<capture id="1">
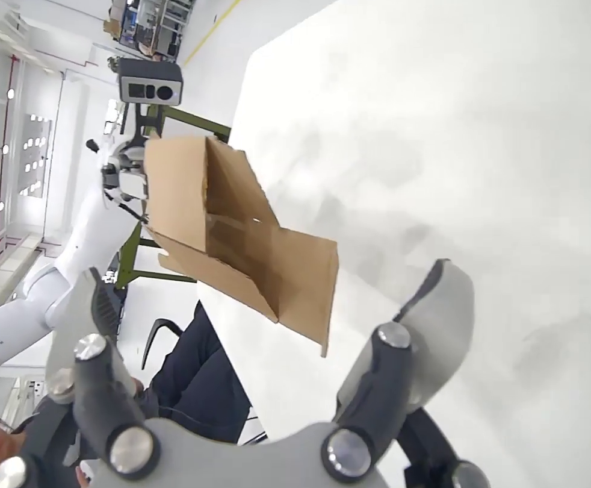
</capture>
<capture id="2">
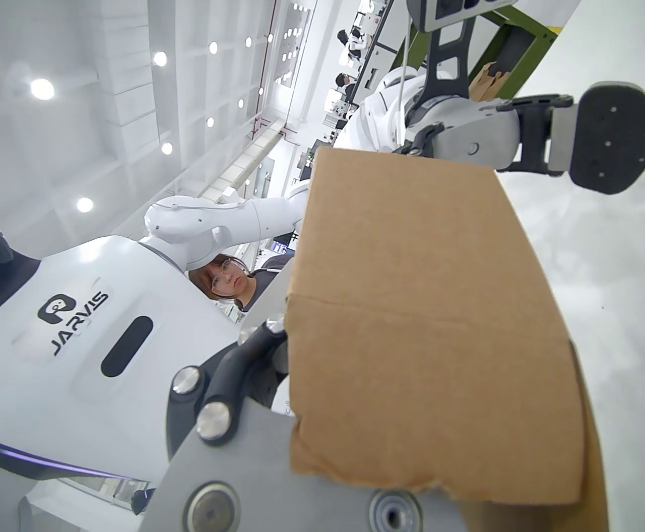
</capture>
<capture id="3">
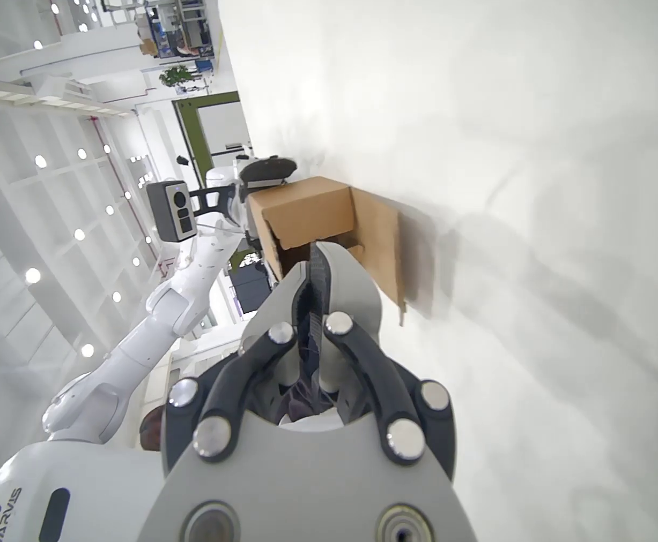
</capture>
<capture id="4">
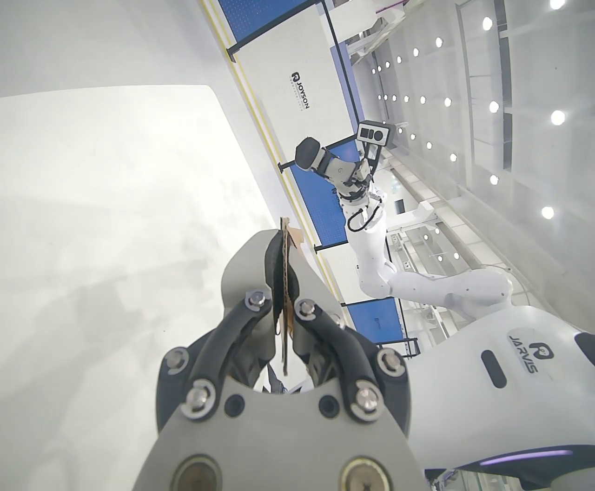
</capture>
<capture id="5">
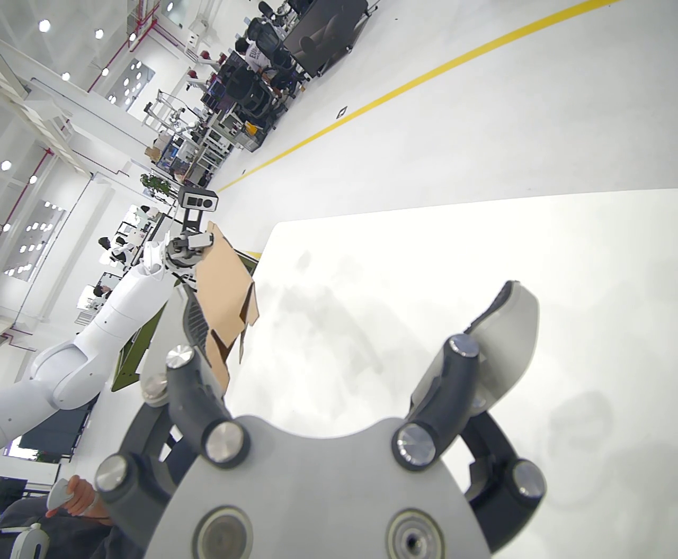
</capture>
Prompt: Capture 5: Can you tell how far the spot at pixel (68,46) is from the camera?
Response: 399.8 cm.

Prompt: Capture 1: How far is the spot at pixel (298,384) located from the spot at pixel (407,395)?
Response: 32.7 cm.

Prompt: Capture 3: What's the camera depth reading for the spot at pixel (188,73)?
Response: 493.4 cm.

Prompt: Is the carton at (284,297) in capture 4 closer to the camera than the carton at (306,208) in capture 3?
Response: Yes.

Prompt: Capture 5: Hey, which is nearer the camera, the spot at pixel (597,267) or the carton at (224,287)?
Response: The spot at pixel (597,267).

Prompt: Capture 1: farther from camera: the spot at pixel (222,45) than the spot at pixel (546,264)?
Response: Yes.

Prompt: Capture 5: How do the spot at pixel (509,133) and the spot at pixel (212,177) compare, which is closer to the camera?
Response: The spot at pixel (509,133).

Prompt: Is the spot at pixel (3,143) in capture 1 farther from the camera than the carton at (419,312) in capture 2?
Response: Yes.

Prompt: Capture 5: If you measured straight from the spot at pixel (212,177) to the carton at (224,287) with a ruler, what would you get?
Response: 608.2 cm.

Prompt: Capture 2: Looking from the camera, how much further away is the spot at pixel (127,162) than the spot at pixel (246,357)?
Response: 390.7 cm.

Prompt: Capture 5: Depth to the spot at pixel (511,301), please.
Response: 7.9 cm.

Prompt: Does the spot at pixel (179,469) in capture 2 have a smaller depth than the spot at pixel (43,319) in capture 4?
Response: Yes.

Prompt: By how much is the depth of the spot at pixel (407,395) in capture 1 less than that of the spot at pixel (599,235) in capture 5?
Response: 16.9 cm.

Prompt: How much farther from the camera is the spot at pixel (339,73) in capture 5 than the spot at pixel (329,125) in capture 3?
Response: 285.3 cm.

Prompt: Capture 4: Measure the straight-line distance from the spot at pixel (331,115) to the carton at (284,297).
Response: 311.0 cm.

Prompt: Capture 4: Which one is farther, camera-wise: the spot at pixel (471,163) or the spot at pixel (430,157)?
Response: The spot at pixel (430,157).

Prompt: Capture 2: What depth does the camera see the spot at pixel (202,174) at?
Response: 573.8 cm.

